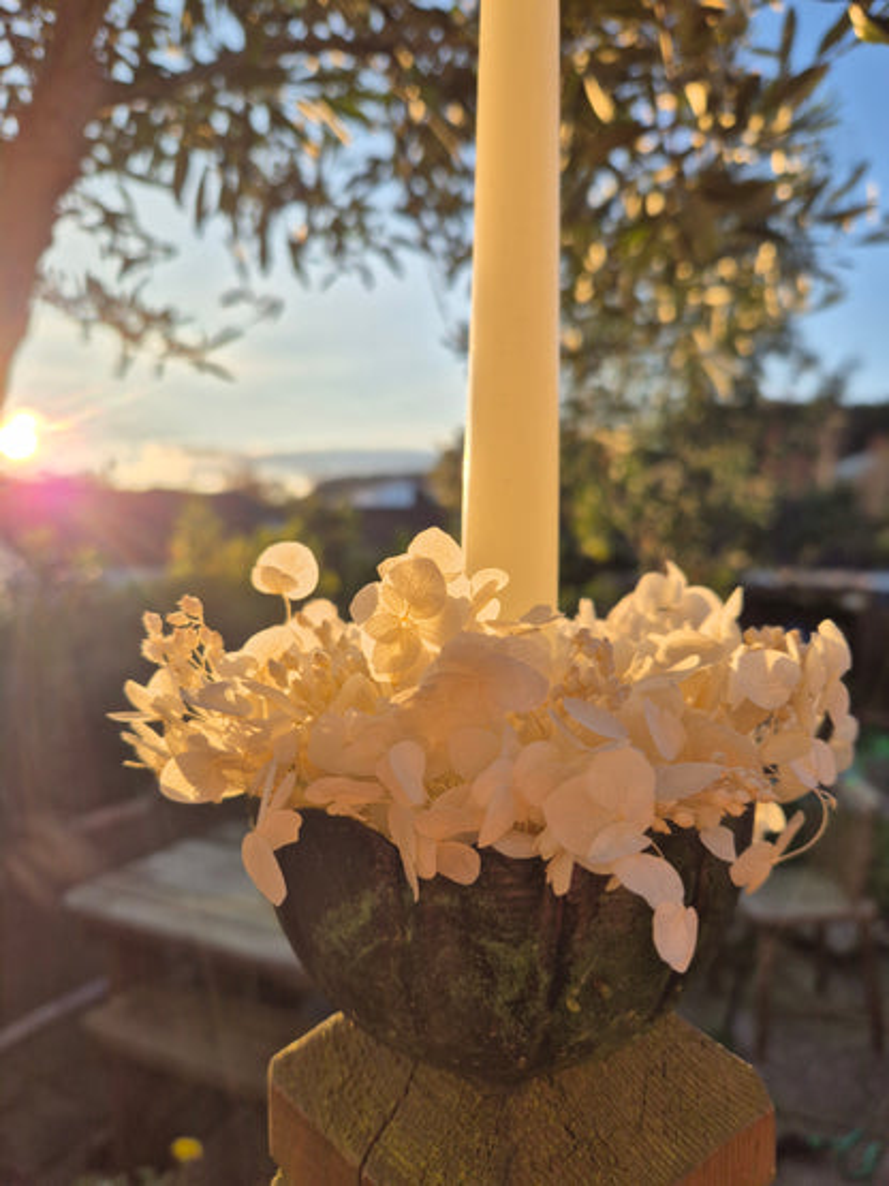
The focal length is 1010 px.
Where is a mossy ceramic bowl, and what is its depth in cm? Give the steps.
Pixel: (484, 952)
Edge pixels: (283, 926), (689, 973)
Size in the image = √((689 − 283)² + (973 − 926)²) = 409 px
True size ≈ 9.5 cm
Distance from the camera = focal length × true size / size in the image = 1010 × 9.5 / 409 = 23.5 cm
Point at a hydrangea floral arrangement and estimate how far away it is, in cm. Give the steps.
Pixel: (501, 723)
Edge pixels: (129, 697), (847, 748)
Size in the image = √((847 − 129)² + (748 − 697)²) = 720 px
True size ≈ 16.5 cm
Distance from the camera = focal length × true size / size in the image = 1010 × 16.5 / 720 = 23.1 cm
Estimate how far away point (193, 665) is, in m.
0.257
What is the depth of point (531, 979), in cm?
23.0
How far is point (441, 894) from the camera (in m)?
0.230
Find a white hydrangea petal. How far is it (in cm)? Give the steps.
Pixel: (263, 868)
Edge pixels: (248, 832), (278, 904)
Size in the image = √((278 − 248)² + (904 − 832)²) = 78 px
True size ≈ 1.8 cm
Distance from the camera = focal length × true size / size in the image = 1010 × 1.8 / 78 = 23.3 cm
